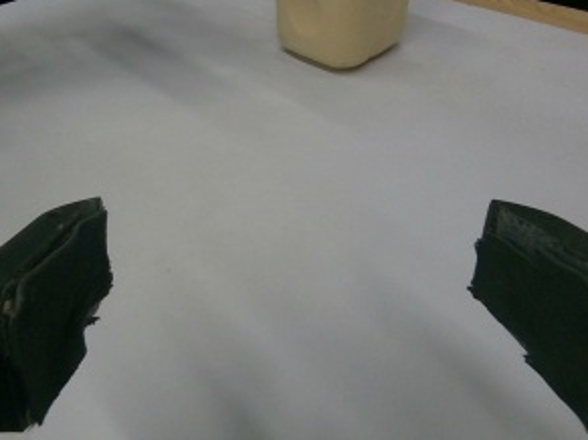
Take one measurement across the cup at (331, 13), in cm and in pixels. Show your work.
Physical size ≈ 9.6 cm
Edge pixels: (277, 13), (407, 13)
Size in the image = 407 − 277 = 130 px
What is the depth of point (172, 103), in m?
0.320
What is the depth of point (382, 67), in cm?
33.1
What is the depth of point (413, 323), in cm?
18.2
